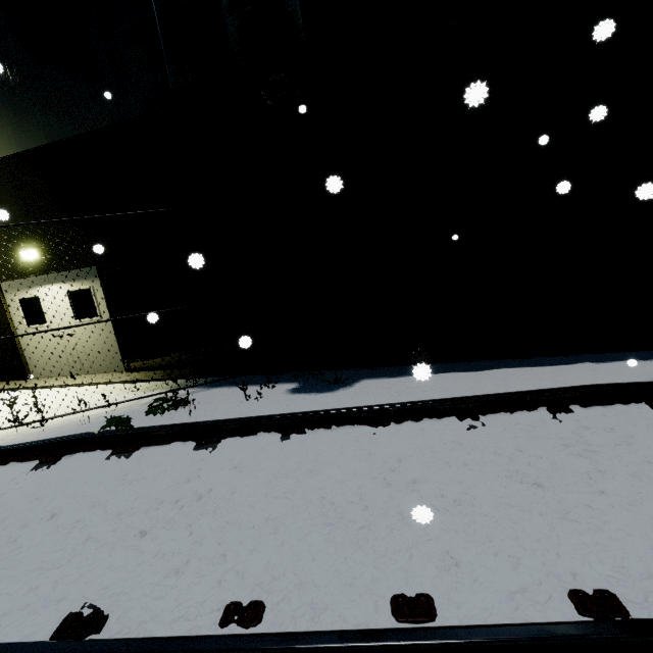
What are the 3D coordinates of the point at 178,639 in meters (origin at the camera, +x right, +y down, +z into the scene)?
(-0.65, 1.37, 1.43)

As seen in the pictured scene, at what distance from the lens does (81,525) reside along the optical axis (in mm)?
2467

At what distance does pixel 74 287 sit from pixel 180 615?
799cm

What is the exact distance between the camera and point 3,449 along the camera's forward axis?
3.58 m

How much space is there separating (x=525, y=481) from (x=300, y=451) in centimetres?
182

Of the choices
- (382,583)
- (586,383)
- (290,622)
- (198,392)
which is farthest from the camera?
(198,392)

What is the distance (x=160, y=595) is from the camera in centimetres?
181

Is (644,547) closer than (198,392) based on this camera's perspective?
Yes

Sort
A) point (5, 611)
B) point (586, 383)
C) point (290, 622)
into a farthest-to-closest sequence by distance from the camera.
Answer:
1. point (586, 383)
2. point (5, 611)
3. point (290, 622)

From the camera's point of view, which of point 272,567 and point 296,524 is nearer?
point 272,567

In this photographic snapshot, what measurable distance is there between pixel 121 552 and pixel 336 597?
4.89 feet

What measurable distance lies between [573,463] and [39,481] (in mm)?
4691

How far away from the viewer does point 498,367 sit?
491 centimetres

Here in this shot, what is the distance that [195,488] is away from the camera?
2.72 m

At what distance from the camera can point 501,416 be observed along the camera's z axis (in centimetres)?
316

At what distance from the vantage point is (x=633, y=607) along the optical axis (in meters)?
1.47

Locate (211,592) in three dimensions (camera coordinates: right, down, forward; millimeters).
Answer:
(-631, 1461, 1795)

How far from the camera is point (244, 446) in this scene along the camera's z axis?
10.7ft

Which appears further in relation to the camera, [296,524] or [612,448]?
[612,448]

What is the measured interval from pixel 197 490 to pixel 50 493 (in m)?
1.46

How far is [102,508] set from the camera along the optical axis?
2.63 meters

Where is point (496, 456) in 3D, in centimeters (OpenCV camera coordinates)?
(136, 104, 261)

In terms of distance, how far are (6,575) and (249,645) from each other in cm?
191
